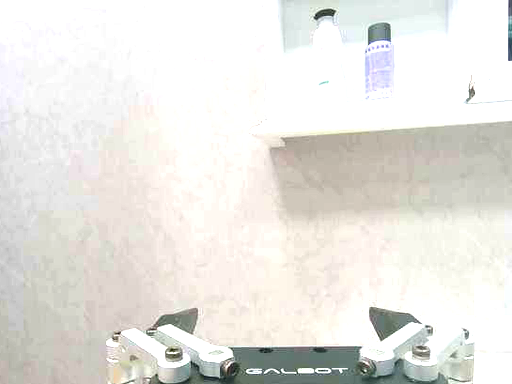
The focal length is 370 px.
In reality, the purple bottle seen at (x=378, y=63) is 4.3 cm wide.
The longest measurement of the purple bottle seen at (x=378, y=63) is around 11.6 cm.
